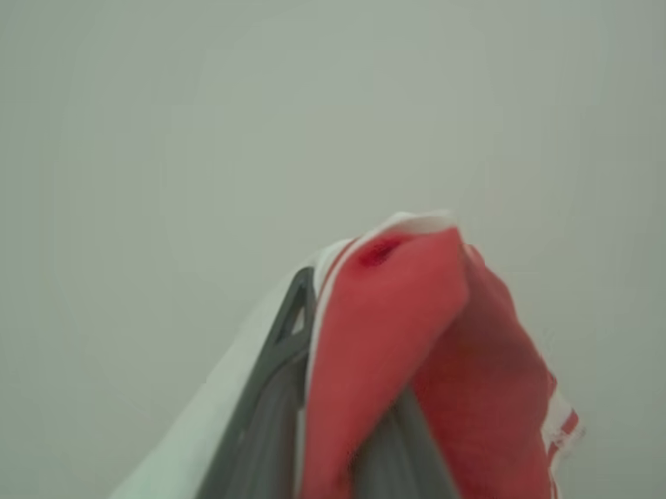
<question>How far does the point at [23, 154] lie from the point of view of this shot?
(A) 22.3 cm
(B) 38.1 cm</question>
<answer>B</answer>
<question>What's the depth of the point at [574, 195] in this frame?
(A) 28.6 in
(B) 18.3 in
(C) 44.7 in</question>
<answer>B</answer>
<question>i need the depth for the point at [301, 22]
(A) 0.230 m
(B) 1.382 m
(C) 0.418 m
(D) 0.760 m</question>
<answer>C</answer>
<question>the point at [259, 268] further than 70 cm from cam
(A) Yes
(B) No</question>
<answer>B</answer>
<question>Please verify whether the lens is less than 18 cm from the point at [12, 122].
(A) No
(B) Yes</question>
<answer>A</answer>
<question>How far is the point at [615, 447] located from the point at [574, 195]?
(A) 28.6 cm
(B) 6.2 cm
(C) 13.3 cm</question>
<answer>A</answer>
